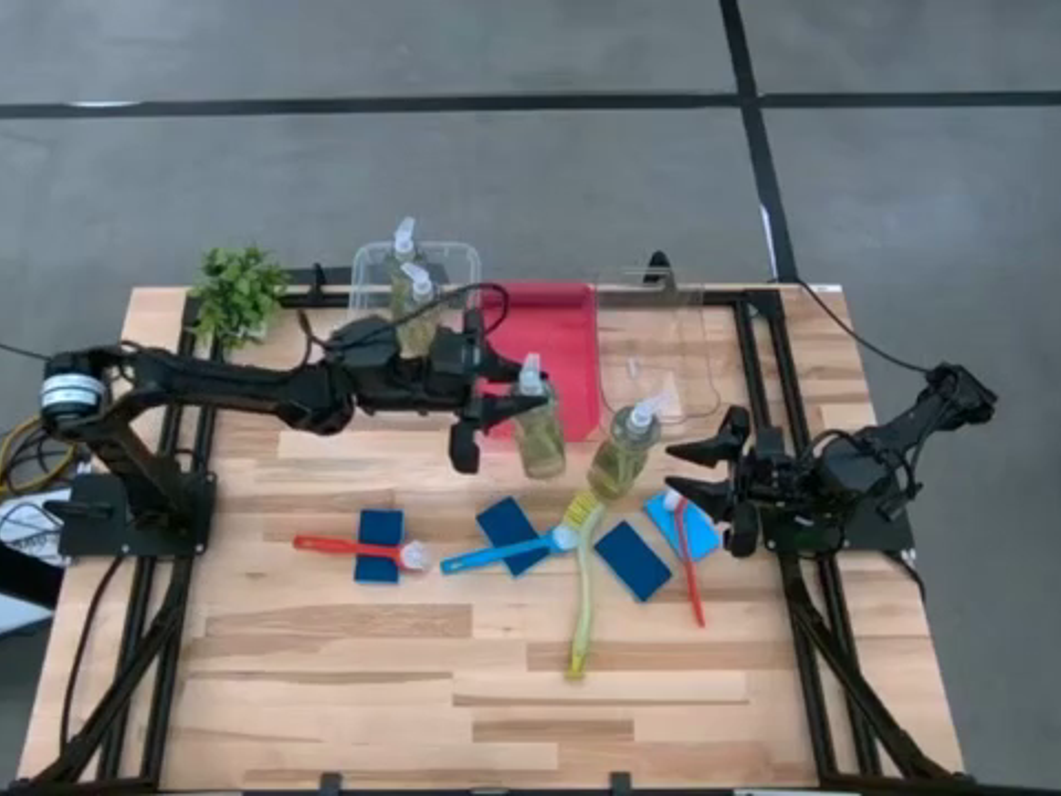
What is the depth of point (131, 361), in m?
0.684
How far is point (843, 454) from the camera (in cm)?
76.5
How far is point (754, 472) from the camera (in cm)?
83.1
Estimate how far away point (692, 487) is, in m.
0.836
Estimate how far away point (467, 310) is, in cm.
78.8
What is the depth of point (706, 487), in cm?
83.0
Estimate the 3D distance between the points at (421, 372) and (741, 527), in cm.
39.4
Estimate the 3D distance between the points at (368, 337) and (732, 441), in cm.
46.8
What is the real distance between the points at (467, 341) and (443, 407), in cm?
8.4
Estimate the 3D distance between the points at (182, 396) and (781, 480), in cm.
64.3
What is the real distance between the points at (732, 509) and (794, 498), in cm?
7.8
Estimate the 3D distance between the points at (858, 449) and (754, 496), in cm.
12.5
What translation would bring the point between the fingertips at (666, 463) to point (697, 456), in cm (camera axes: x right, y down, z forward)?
4.4, -0.7, 1.8
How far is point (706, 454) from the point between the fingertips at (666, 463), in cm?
5.6
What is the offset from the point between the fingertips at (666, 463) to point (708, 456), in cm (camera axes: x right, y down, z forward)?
5.7, -0.7, 1.7
